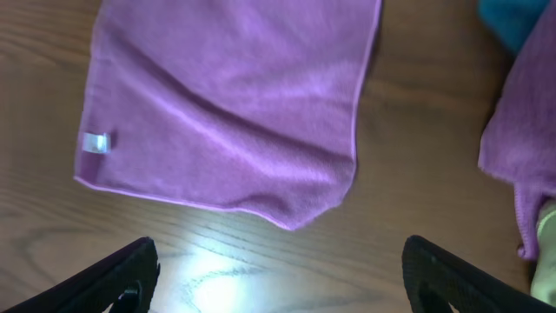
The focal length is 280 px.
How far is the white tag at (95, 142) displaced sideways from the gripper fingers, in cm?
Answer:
It's 20.3 centimetres to the left.
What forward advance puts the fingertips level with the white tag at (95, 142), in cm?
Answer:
Roughly 21.9 centimetres.
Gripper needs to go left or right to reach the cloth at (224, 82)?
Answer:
Left for the cloth at (224, 82).
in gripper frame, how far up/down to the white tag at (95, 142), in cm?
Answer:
It's 4.6 centimetres down.
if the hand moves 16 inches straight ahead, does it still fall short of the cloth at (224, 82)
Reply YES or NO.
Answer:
NO.
